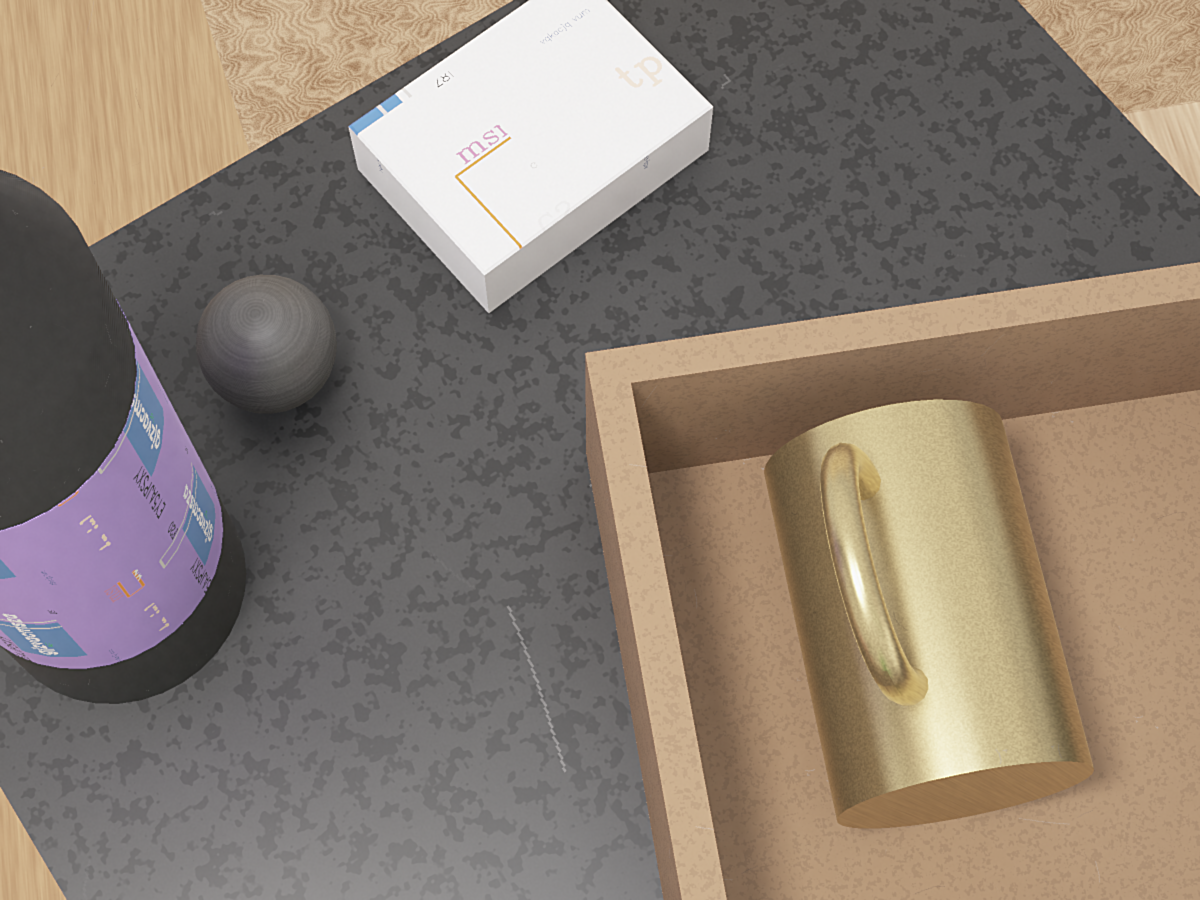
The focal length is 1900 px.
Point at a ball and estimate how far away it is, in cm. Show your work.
Position in the image: (266, 344)
Opposite edges: (217, 295), (315, 393)
Apparent size = √((315 − 217)² + (393 − 295)²) = 139 px
True size ≈ 4.2 cm
Distance = focal length × true size / apparent size = 1900 × 4.2 / 139 = 57.4 cm
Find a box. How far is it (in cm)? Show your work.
Position in the image: (531, 141)
Opposite edges: (410, 225), (652, 46)
Apparent size = √((652 − 410)² + (225 − 46)²) = 301 px
True size ≈ 9.8 cm
Distance = focal length × true size / apparent size = 1900 × 9.8 / 301 = 61.9 cm
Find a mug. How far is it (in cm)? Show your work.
Position in the image: (949, 607)
Opposite edges: (883, 406), (969, 815)
Apparent size = √((969 − 883)² + (815 − 406)²) = 418 px
True size ≈ 11.8 cm
Distance = focal length × true size / apparent size = 1900 × 11.8 / 418 = 53.6 cm
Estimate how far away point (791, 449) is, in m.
0.534
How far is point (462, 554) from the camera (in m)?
0.583
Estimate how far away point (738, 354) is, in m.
0.526
